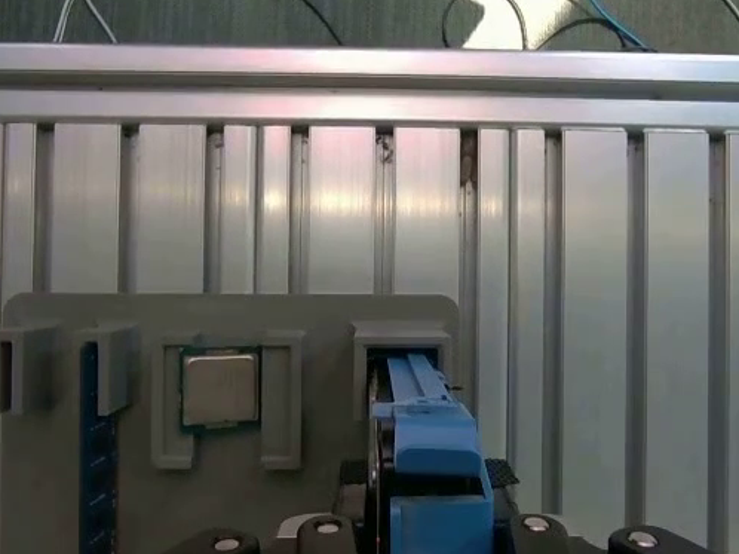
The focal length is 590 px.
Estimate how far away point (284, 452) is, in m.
0.257
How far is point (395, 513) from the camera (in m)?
0.119
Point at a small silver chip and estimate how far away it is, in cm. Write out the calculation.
Position in the image: (220, 379)
Edge pixels: (219, 351), (219, 427)
Size in pixels = 427 - 351 = 76 px
Real size: about 3.3 cm
Distance = focal length * real size / size in pixels = 590 * 3.3 / 76 = 25.6 cm
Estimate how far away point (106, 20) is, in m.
1.116
